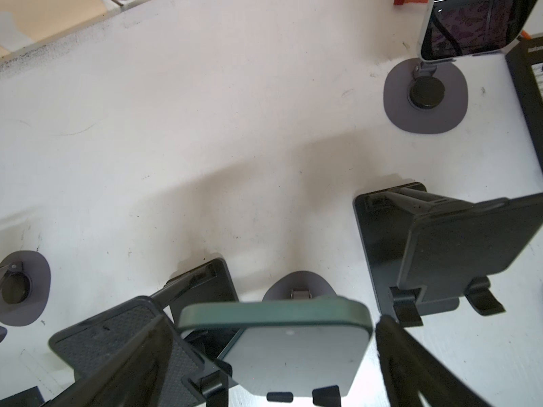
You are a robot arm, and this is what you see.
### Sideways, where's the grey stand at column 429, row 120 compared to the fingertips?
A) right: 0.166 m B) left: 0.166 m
A

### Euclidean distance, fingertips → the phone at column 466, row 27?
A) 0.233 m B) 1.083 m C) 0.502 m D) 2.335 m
A

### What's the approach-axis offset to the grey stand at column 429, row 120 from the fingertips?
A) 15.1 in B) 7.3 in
B

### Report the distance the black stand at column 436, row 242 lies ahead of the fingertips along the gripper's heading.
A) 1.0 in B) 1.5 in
B

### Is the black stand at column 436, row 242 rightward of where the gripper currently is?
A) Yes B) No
A

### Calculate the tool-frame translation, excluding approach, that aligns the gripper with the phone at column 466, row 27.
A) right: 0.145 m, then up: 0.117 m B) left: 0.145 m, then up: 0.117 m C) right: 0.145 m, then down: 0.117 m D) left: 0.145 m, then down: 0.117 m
A

